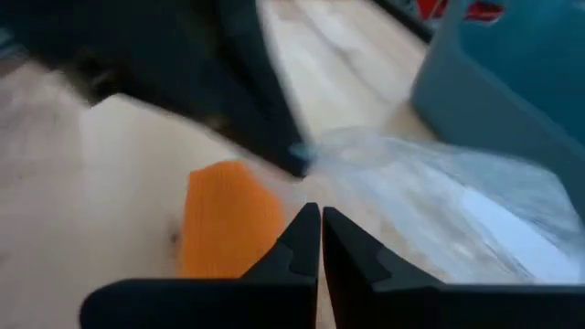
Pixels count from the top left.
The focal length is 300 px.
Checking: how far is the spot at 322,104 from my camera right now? Around 28 cm.
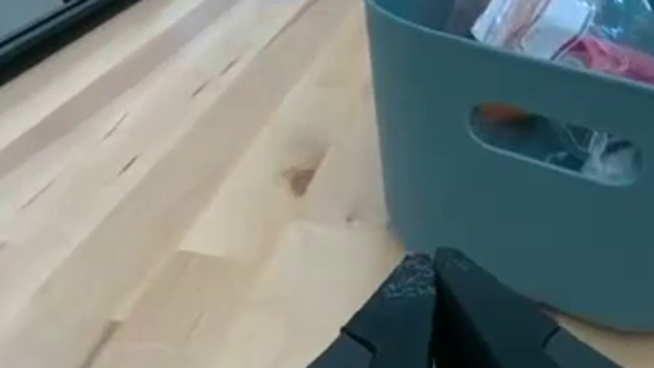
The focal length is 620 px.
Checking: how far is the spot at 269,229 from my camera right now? Around 31 cm.
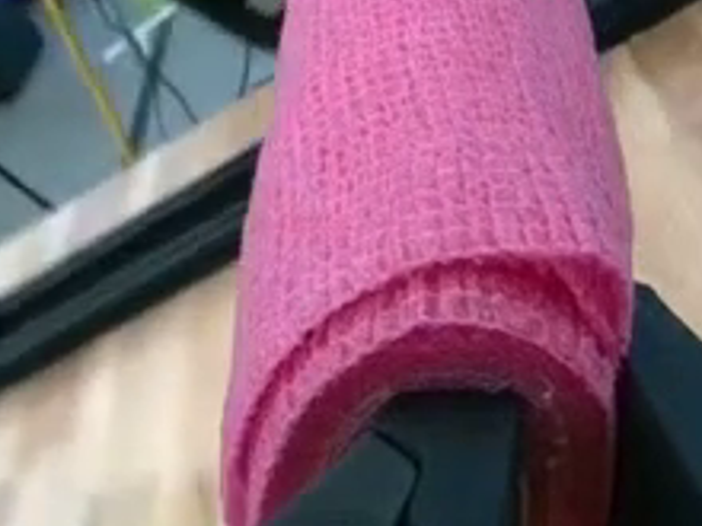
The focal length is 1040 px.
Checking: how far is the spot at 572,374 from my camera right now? Around 9 cm.
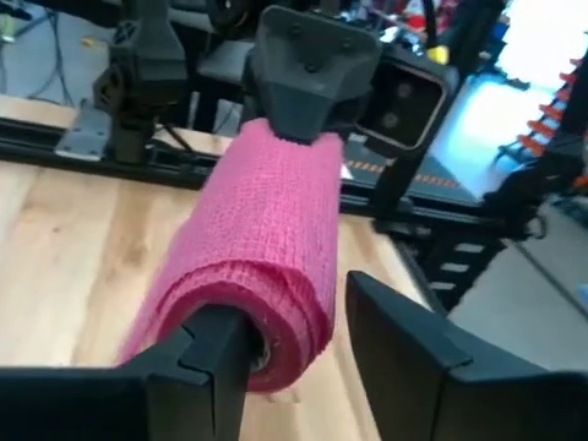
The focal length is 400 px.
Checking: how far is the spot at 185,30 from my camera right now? Around 77 cm.
